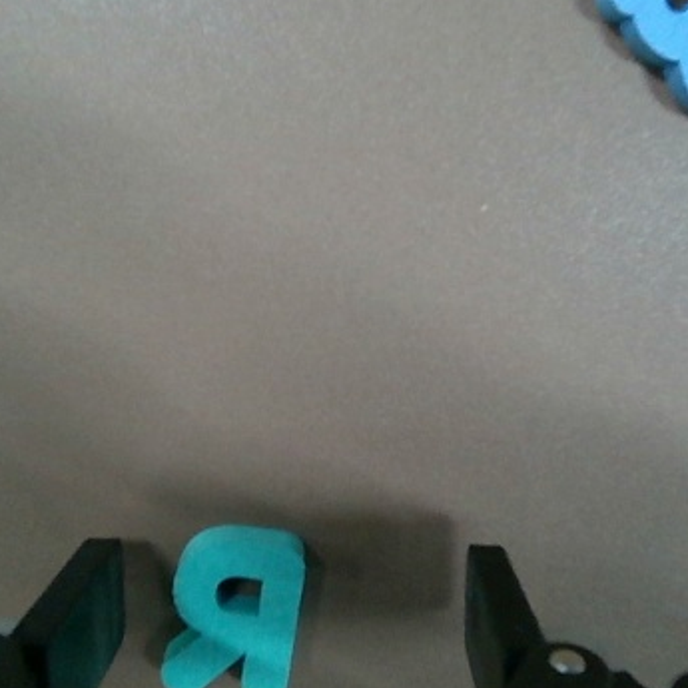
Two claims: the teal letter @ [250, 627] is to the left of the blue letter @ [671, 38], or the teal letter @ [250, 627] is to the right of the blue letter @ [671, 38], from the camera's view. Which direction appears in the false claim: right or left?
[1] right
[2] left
[1] right

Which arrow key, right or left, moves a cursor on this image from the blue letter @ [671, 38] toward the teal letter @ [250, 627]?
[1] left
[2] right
[1] left

